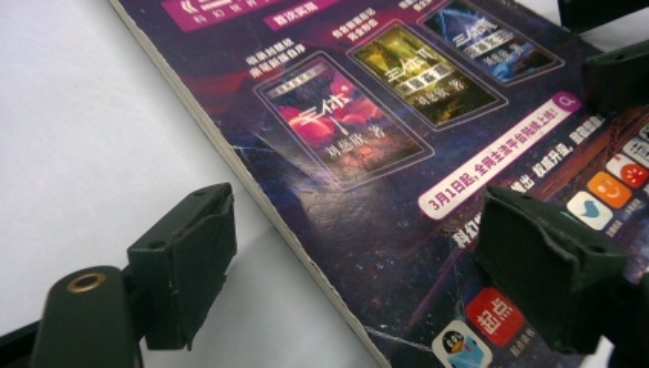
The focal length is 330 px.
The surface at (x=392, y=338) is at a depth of 9 centimetres.
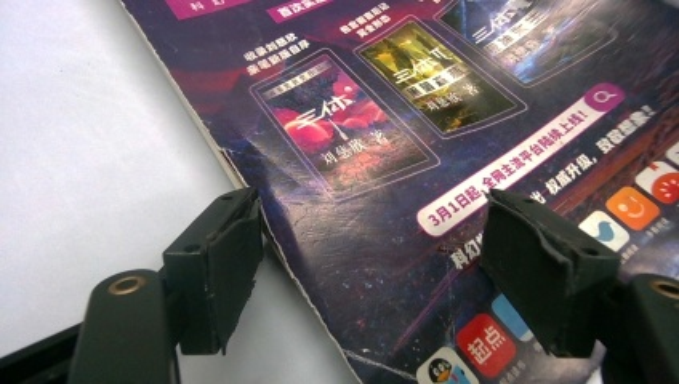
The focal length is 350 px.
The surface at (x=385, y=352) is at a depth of 8 centimetres.
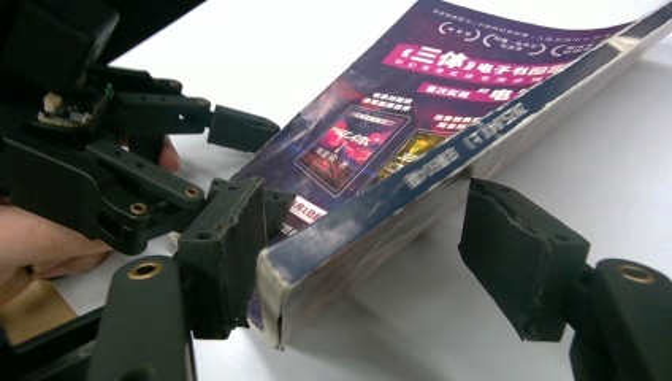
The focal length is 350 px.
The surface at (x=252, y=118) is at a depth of 21 centimetres.
